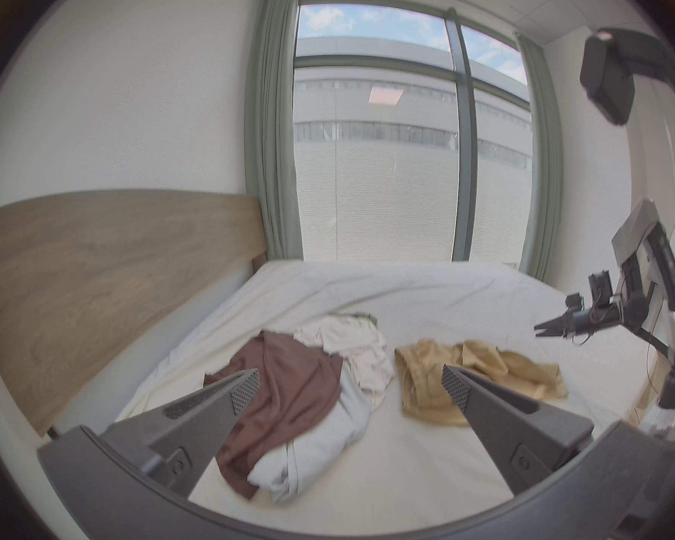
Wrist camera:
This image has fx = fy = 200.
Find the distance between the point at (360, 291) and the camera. approx. 0.90 meters
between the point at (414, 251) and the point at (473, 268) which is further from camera the point at (414, 251)
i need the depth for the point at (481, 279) approx. 1.03 meters
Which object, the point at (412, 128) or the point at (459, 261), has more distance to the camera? the point at (459, 261)
